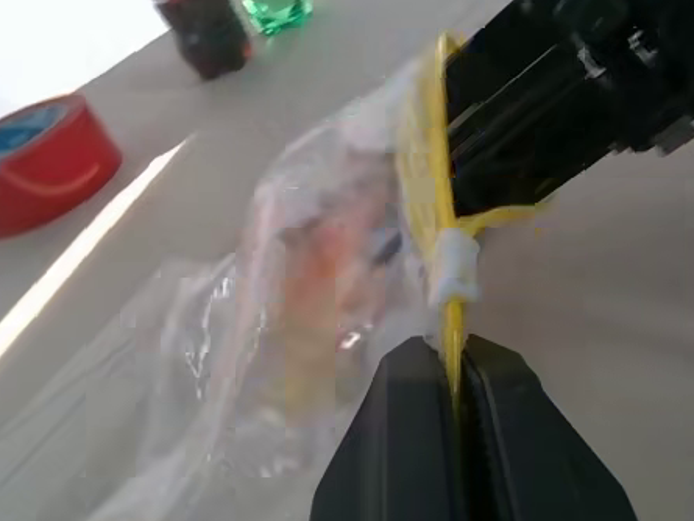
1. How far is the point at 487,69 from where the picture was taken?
approx. 6.8 in
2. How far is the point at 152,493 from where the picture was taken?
approx. 8.0 in
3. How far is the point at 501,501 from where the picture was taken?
approx. 2.4 in
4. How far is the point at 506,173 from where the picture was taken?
approx. 6.2 in
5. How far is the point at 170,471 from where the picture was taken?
approx. 8.2 in
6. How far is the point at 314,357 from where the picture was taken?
approx. 7.7 in
